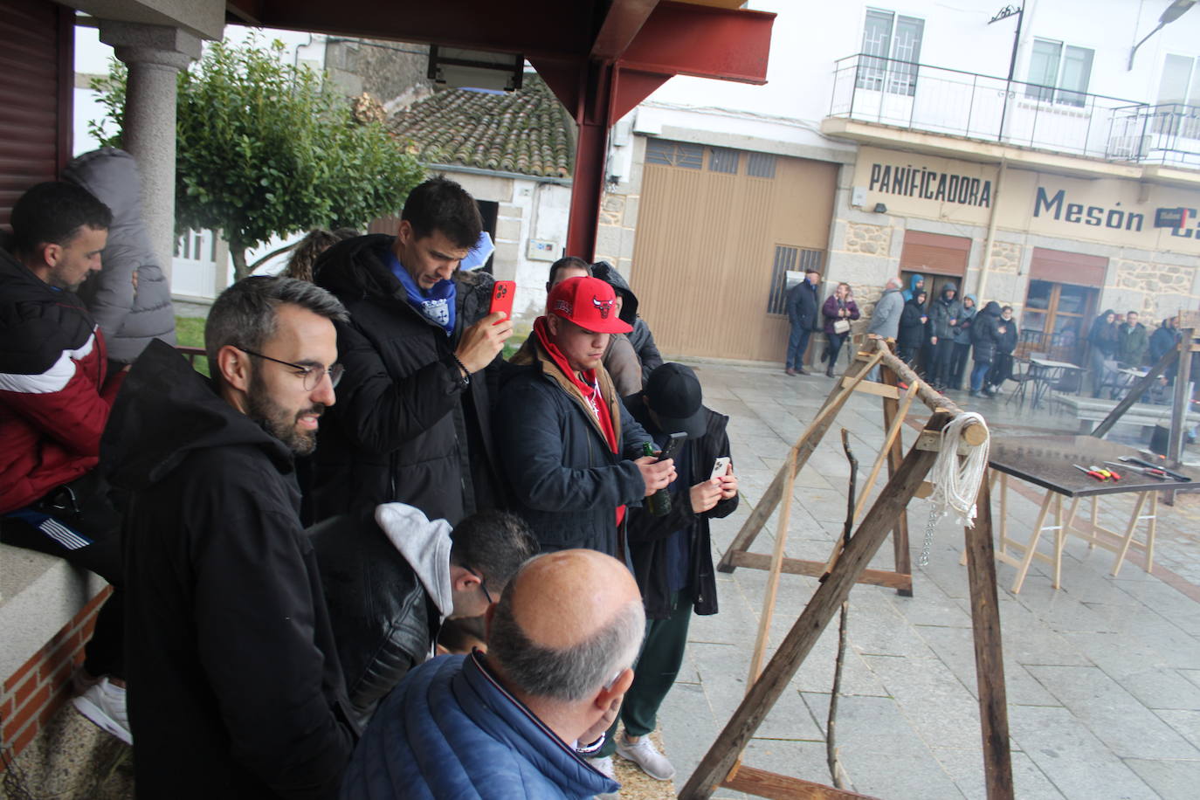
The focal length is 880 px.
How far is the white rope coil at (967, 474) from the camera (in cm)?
278.5
